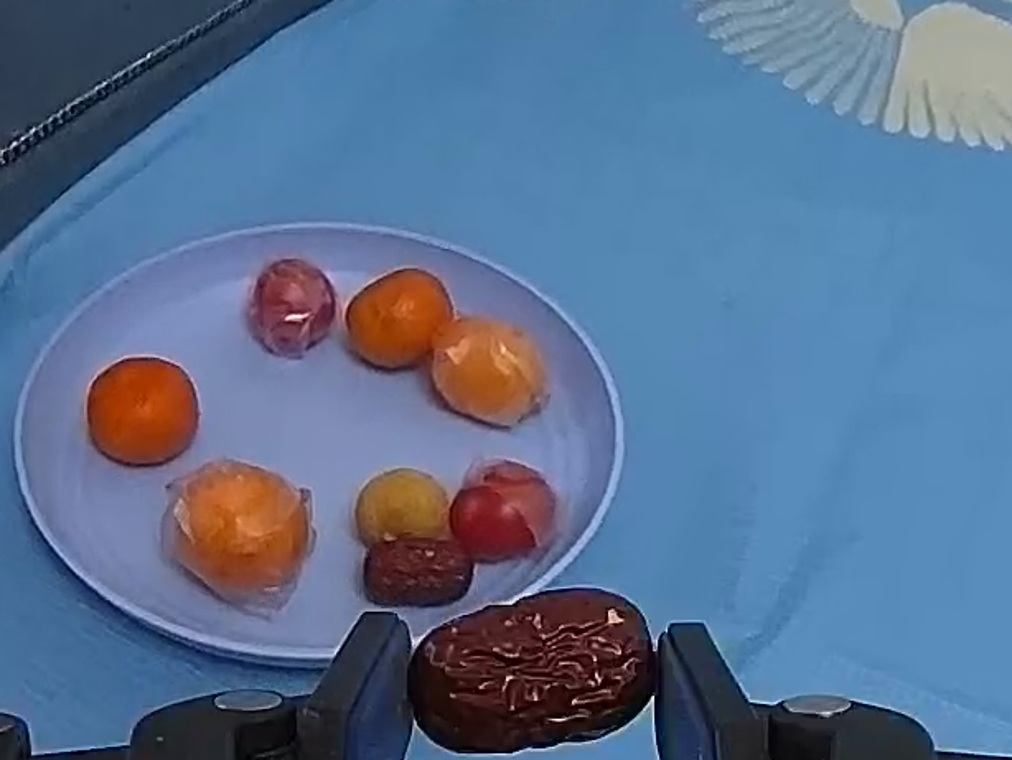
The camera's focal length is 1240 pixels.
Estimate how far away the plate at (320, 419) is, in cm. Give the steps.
True span ≈ 19.7 cm
Edges: (38, 528), (589, 341)
Span in the image = √((589 - 38)² + (528 - 341)²) = 582 px
Distance = focal length × true span / span in the image = 1240 × 19.7 / 582 = 42.0 cm
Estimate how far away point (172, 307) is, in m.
0.444
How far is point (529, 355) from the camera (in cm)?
42.1
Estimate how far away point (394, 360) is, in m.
0.433
